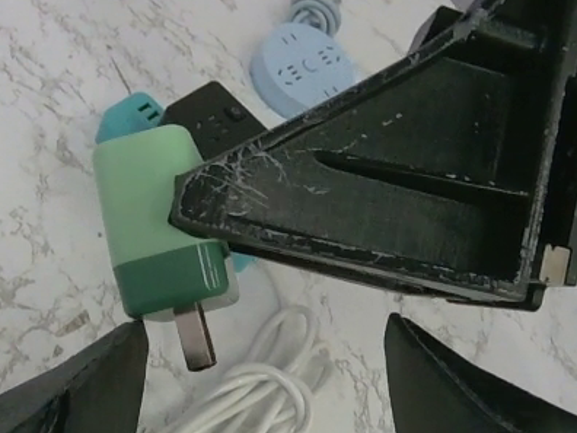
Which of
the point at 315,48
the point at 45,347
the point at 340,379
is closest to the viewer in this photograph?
the point at 45,347

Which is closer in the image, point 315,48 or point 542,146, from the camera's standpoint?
point 542,146

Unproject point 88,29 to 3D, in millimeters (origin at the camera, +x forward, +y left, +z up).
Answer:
(505, 175, 162)

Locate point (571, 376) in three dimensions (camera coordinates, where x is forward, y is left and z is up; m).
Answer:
(0.572, -0.287, -0.162)

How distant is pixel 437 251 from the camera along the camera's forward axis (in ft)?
0.47

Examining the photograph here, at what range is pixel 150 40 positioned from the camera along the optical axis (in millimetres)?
532

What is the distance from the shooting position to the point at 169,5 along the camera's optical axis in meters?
0.57

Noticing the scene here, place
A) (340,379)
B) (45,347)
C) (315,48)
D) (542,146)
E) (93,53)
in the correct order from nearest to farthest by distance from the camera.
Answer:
(542,146) → (45,347) → (340,379) → (93,53) → (315,48)

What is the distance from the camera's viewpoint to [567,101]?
142 mm

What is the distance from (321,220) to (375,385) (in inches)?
13.99

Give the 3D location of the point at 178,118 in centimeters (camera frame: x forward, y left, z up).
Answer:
(38.6, 7.4, 6.5)

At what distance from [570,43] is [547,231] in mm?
44

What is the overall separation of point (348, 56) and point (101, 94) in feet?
0.97

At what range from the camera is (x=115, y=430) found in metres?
0.12

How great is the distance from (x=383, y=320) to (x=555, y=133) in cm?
38.0

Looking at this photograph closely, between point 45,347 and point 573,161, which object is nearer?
point 573,161

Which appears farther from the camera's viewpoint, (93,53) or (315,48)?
(315,48)

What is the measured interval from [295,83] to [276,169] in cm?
42.4

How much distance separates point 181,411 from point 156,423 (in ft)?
0.06

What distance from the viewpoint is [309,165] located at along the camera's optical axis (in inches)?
5.54

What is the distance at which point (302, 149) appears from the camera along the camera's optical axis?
5.54 inches

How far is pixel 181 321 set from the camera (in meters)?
0.15

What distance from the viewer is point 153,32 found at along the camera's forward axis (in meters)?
0.54
